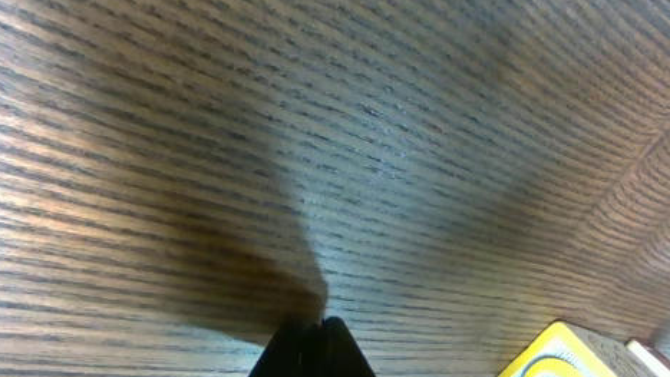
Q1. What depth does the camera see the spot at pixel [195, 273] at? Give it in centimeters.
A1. Roughly 8.0cm from the viewpoint.

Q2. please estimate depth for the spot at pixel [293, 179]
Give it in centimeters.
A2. Somewhere near 7.7cm.

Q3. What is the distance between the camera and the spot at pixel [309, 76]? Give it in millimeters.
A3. The camera is 67mm from the spot at pixel [309, 76].

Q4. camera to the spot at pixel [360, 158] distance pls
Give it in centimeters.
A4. Looks like 8.0cm.

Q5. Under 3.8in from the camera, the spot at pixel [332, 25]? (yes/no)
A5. Yes

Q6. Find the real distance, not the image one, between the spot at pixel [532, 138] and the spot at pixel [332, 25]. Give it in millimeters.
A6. Around 51mm.

